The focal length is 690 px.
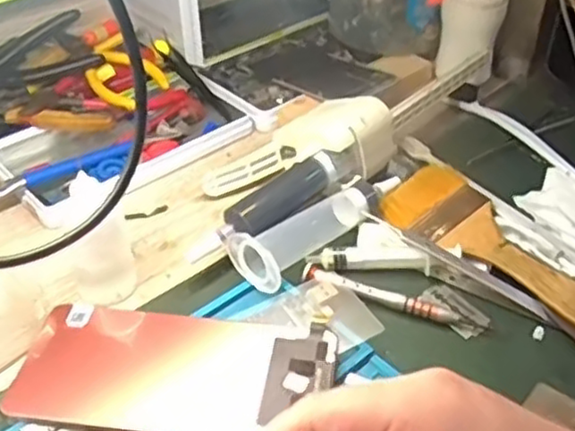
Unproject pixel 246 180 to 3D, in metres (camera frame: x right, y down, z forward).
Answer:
(-0.029, -0.025, 0.488)

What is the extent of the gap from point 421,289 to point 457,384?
180mm

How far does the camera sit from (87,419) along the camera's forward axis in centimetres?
34.1

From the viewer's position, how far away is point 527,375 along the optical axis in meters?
0.376

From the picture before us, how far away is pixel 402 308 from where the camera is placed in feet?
1.306

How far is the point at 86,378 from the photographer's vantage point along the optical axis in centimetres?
35.8

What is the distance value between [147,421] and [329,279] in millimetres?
131

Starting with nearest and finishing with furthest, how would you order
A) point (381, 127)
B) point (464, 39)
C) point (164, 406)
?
point (164, 406), point (381, 127), point (464, 39)

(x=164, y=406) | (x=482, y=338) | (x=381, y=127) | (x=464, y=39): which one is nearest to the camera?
(x=164, y=406)

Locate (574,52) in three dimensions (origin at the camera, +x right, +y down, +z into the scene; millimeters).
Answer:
(236, -134, 561)

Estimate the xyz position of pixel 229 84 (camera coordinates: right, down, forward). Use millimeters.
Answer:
(-51, -114, 607)

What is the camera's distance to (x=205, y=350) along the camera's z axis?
36.8cm

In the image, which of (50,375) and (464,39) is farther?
(464,39)

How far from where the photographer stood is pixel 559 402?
1.156ft

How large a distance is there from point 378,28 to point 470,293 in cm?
28.9

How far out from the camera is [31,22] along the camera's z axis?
0.574 meters

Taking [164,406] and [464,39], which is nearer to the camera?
[164,406]

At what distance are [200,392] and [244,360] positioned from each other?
0.028 metres

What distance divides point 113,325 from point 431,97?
0.295m

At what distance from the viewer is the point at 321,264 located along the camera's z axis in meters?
0.423

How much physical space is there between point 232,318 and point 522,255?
180 mm

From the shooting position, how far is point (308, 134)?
18.77 inches

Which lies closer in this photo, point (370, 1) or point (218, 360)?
point (218, 360)
